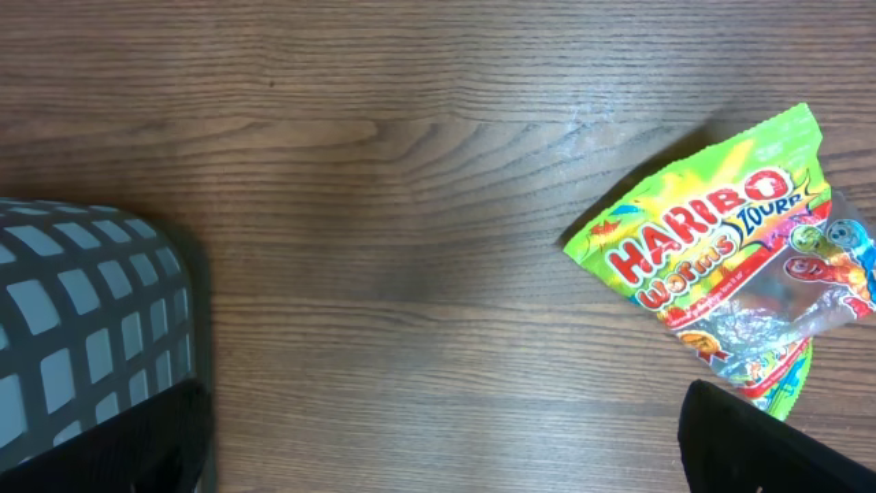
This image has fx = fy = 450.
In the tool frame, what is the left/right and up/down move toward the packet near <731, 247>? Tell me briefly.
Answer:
Move the gripper 17.4 centimeters right and 4.3 centimeters down.
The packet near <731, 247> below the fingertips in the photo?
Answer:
No.
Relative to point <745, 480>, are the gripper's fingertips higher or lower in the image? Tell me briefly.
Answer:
The gripper's fingertips are higher in the image.
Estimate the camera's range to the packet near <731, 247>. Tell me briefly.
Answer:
It's roughly 26.2 centimeters from the lens.
